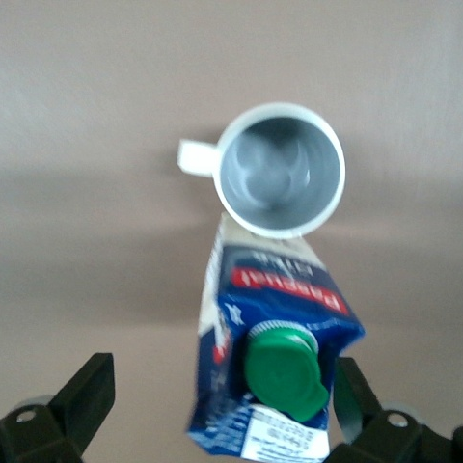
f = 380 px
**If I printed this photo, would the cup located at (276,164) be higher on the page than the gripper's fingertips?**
Yes

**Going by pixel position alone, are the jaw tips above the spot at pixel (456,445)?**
Yes

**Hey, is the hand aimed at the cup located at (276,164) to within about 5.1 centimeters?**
No

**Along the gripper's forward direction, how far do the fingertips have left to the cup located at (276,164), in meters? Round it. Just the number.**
0.16

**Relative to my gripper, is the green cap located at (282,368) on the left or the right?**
right

